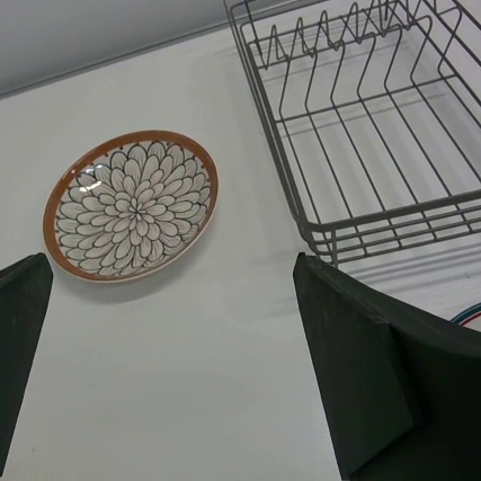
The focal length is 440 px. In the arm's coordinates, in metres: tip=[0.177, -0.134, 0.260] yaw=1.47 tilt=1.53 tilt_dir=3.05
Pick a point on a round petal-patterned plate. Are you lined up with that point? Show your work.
Round petal-patterned plate: at (134, 202)
Going straight down, the gripper lands at: (252, 431)
Error right in the picture ~ -0.115 m
Error up in the picture ~ 0.252 m
Picture right, in the arm's axes = (cos(yaw), sin(yaw)) = (cos(1.47), sin(1.47)) = (0.101, 0.995)
Picture up, in the arm's axes = (-sin(yaw), cos(yaw)) = (-0.995, 0.101)
Move = error right * picture right + error up * picture up = -0.115 * (0.101, 0.995) + 0.252 * (-0.995, 0.101) = (-0.262, -0.089) m
Target = tip + move = (0.177, -0.134) + (-0.262, -0.089) = (-0.085, -0.223) m
Distance to move = sqrt((-0.262)**2 + (-0.089)**2) = 0.277 m
Lined up (within 0.02 m)? 0.277 >= 0.02, so no
